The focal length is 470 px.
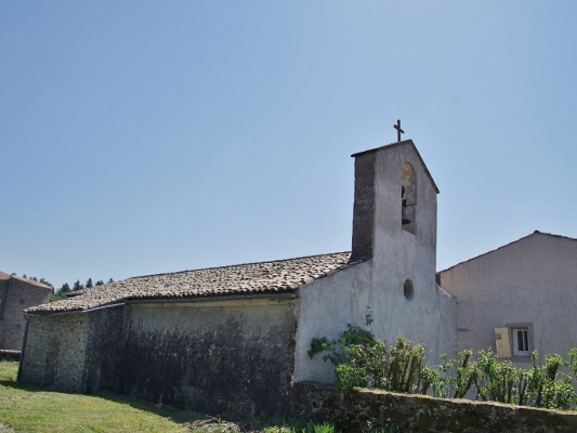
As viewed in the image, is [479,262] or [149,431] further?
[479,262]

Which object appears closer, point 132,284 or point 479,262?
point 479,262

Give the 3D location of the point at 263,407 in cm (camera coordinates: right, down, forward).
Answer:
(-52, 396, 979)

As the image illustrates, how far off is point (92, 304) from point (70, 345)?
5.60 feet

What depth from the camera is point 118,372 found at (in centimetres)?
1459

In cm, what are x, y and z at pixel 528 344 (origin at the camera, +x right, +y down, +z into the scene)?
(696, 372, 1385)

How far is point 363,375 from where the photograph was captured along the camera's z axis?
29.3ft

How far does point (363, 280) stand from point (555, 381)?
4908mm

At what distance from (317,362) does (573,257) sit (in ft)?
27.2

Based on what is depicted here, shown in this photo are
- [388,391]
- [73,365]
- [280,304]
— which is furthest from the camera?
[73,365]

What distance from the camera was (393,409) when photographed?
7.80m

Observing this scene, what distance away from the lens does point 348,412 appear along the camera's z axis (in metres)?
8.40

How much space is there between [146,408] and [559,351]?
11.1 m

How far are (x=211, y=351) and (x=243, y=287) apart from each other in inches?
75.7

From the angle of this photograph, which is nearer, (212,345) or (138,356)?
(212,345)

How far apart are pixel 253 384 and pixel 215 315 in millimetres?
2247

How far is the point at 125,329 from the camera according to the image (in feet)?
49.4

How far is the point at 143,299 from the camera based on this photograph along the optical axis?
1423 centimetres

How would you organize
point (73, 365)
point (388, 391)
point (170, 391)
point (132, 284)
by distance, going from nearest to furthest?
point (388, 391)
point (170, 391)
point (73, 365)
point (132, 284)

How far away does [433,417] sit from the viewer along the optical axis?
24.0 ft

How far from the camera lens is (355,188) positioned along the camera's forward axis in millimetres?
12577

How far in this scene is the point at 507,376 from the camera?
764 centimetres

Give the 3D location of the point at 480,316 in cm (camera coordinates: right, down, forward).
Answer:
(595, 312, 1482)
